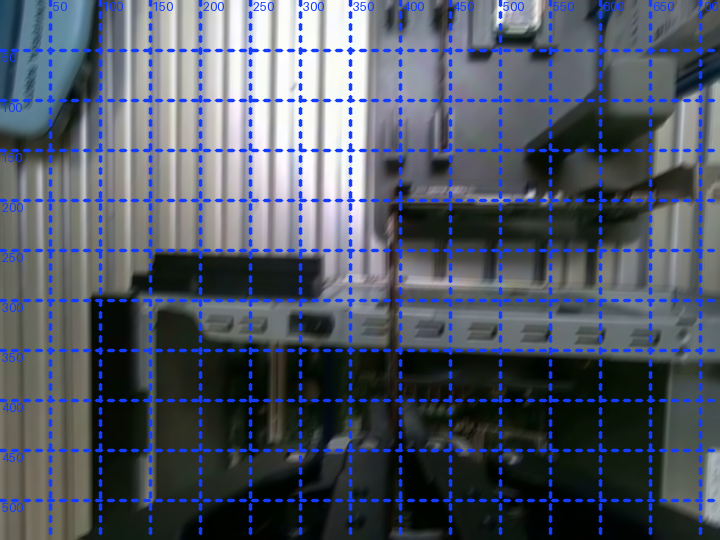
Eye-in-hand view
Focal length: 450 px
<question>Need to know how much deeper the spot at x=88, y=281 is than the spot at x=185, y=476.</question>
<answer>7.8 cm.</answer>
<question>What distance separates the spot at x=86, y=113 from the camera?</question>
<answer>36.5 cm.</answer>
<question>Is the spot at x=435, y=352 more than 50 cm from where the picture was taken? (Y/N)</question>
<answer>N.</answer>
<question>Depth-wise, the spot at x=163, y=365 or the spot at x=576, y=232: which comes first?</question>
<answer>The spot at x=163, y=365.</answer>
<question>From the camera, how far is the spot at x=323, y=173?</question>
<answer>35.5 cm.</answer>
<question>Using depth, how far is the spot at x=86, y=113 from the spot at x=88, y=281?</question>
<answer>14.0 cm.</answer>
